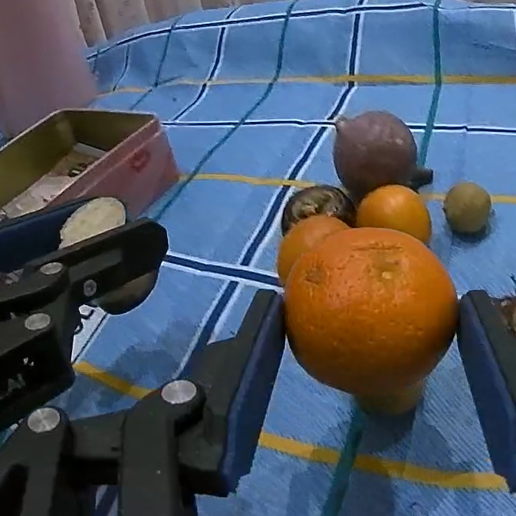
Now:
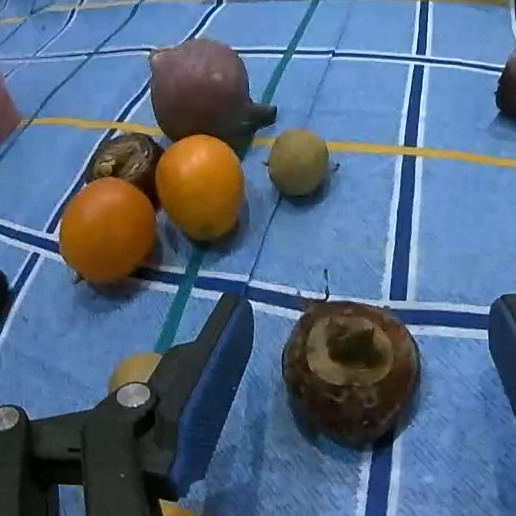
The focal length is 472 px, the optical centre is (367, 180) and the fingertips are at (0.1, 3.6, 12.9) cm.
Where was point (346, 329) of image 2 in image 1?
out of view
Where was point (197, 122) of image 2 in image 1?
[382, 176]
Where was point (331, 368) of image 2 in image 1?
out of view
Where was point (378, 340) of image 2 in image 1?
out of view
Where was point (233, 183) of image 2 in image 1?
[426, 221]
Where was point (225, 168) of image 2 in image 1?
[420, 209]
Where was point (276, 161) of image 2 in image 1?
[453, 206]
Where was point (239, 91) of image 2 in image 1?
[412, 154]
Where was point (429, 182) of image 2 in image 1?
out of view
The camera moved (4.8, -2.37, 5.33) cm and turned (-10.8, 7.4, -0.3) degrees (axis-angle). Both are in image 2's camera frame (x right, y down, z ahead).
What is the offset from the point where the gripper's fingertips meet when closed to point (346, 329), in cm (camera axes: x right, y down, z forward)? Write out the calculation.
In image 1: out of view, so can't triangulate
Depth by eye ≈ 11.8 cm
Right of the camera ≈ -0.6 cm
Down from the camera ≈ 3.9 cm
Offset = (right, down, depth) - fingertips = (-0.6, 3.9, 11.8) - (0.1, 3.6, 12.9) = (-0.7, 0.3, -1.1) cm
Would the fingertips close on that exact spot? yes
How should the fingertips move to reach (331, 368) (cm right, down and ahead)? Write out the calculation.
In image 1: out of view, so can't triangulate
Depth by eye ≈ 11.3 cm
Right of the camera ≈ -0.9 cm
Down from the camera ≈ 4.8 cm
Offset = (right, down, depth) - fingertips = (-0.9, 4.8, 11.3) - (0.1, 3.6, 12.9) = (-1.0, 1.2, -1.6) cm
Would the fingertips close on that exact spot? yes
